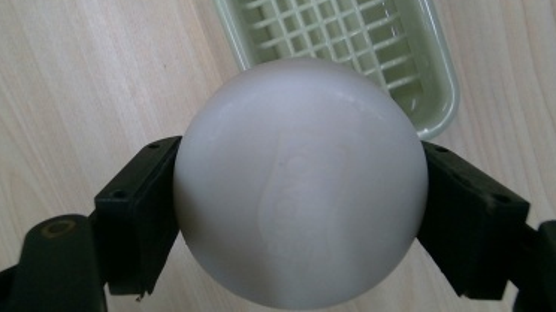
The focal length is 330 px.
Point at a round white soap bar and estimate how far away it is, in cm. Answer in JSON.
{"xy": [301, 170], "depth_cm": 7.0}
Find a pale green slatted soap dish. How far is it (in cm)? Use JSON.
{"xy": [335, 8], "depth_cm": 15.4}
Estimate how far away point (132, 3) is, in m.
0.169
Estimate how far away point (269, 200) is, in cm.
7.2
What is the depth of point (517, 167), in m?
0.173
